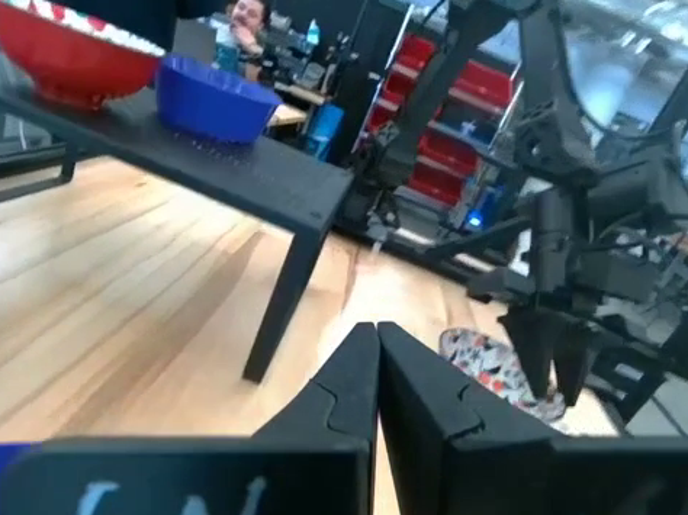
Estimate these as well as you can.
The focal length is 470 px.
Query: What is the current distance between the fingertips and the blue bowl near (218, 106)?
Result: 13.5 in.
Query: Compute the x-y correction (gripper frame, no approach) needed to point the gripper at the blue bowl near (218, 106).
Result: Left: 4.4 in and up: 1.9 in.
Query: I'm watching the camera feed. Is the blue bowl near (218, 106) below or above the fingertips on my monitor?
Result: Above.
